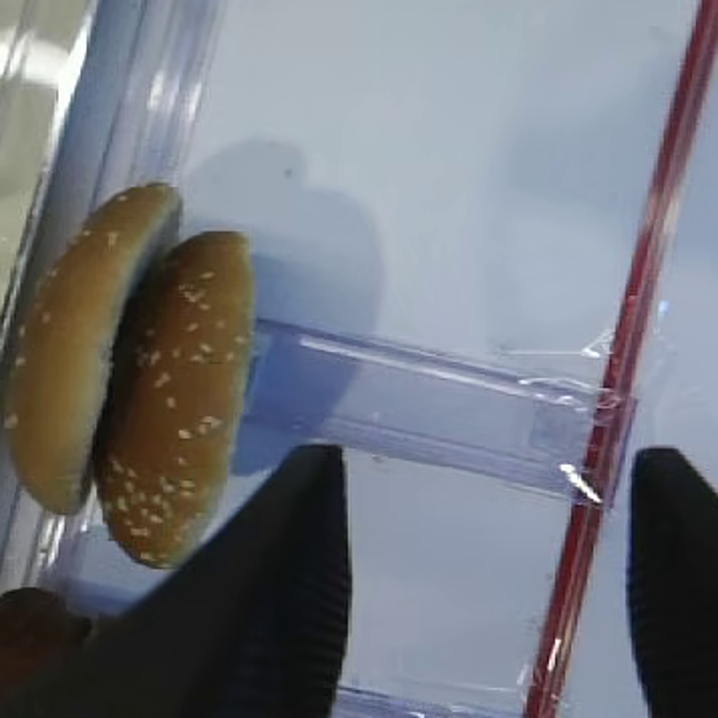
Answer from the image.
**Question:** Please find the distance between the long red strip at x=608, y=443 and the gripper's fingertips.
**Answer:** 218 millimetres

